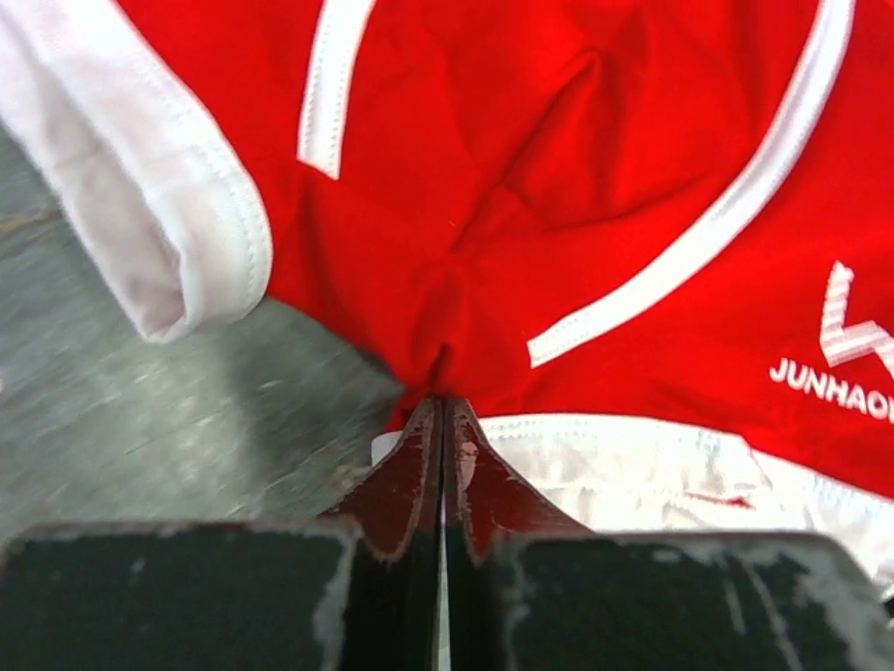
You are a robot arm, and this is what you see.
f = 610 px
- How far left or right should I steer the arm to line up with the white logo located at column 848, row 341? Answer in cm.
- I need to move sideways to line up with the white logo located at column 848, row 341, and the move is 11.8 cm to the right.
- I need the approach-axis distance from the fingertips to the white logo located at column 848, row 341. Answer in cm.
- Along the gripper's pointing direction, the white logo located at column 848, row 341 lies ahead of the fingertips by 2.9 cm.
